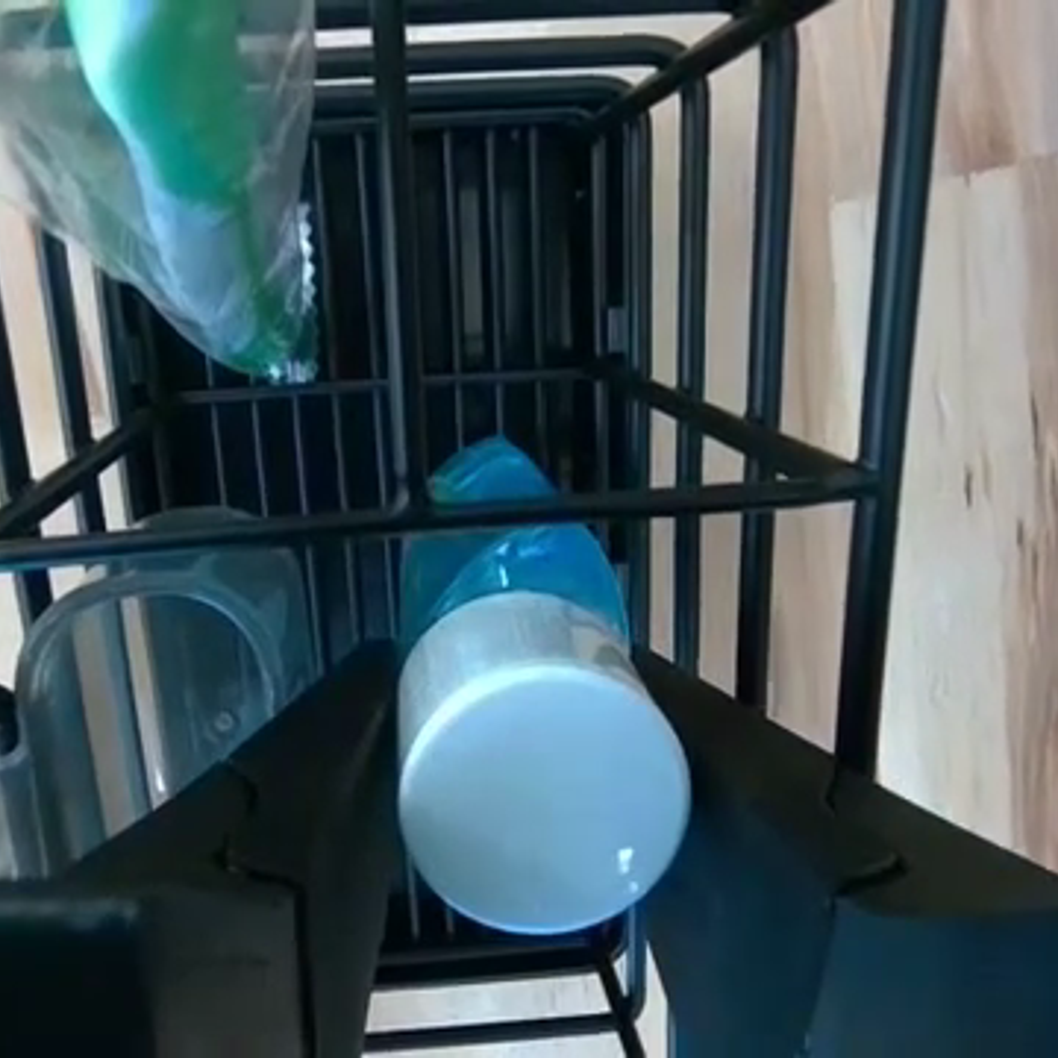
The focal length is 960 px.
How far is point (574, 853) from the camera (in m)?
0.078
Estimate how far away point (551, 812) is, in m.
0.077
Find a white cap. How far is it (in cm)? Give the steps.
Position in the image: (536, 771)
Edge pixels: (545, 595), (545, 933)
Span in the image = 933 - 595 = 338 px
Real span ≈ 2.9 cm
Depth = focal length · real span / span in the image = 960 · 2.9 / 338 = 8.2 cm
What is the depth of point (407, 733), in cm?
8.0
